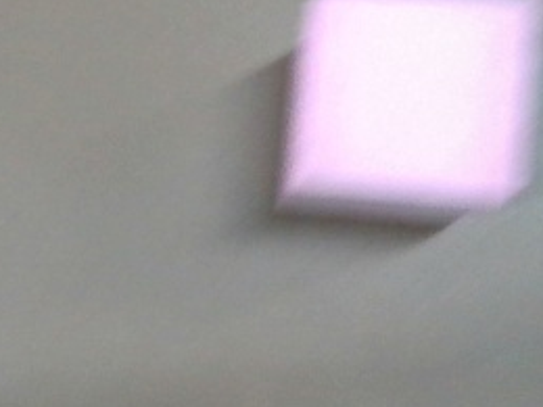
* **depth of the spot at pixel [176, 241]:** 29.7 centimeters.
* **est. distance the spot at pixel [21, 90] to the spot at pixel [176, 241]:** 8.3 centimeters.
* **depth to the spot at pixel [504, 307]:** 29.9 centimeters.
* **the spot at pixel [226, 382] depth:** 29.2 centimeters.
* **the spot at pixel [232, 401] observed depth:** 29.1 centimeters.
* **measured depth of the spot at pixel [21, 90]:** 30.1 centimeters.
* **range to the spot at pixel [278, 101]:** 30.3 centimeters.
